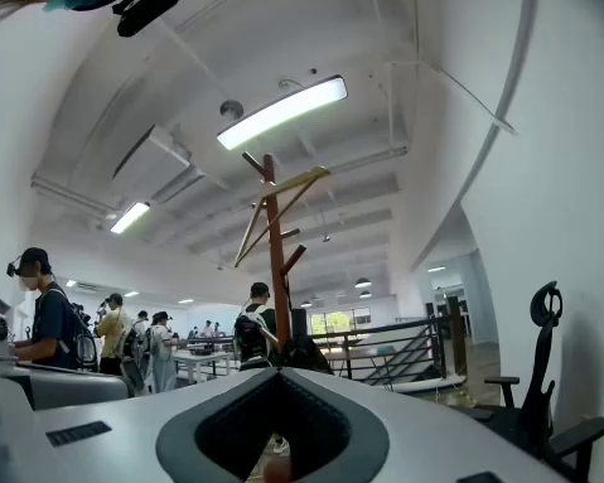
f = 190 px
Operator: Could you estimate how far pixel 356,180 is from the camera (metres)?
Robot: 3.410 m
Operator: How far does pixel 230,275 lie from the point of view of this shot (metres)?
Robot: 4.794 m
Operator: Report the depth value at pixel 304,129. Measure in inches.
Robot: 90.7 in
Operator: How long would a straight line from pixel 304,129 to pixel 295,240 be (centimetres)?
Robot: 279.5 cm
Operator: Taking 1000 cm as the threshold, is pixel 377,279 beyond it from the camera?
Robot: No
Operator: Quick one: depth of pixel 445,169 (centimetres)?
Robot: 176.3 cm
